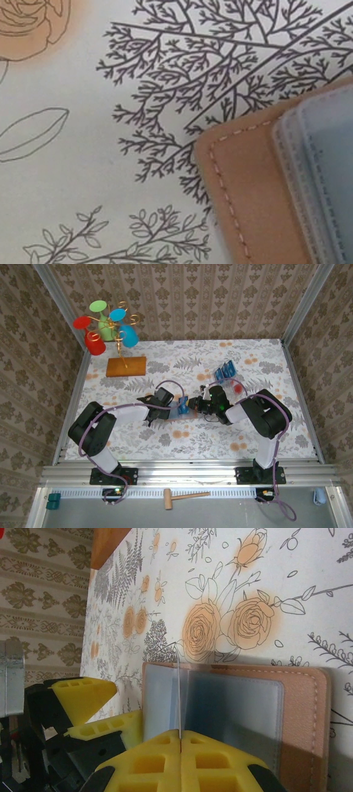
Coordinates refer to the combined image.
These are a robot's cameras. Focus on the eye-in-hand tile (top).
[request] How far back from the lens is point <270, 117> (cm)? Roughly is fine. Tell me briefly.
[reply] Point <270, 117> lies at roughly 10 cm from the camera.
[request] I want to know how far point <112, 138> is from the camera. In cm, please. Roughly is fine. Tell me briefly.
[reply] The z-distance from the camera to point <112, 138> is 11 cm.
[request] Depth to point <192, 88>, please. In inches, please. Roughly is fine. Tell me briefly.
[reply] Measured from the camera, point <192, 88> is 4 in away.
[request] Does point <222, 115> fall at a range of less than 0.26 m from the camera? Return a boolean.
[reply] True
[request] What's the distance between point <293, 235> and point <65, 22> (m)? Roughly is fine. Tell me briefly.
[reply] The straight-line distance between point <293, 235> and point <65, 22> is 0.07 m.
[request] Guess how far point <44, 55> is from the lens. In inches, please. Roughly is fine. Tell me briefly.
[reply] The depth of point <44, 55> is 4 in.
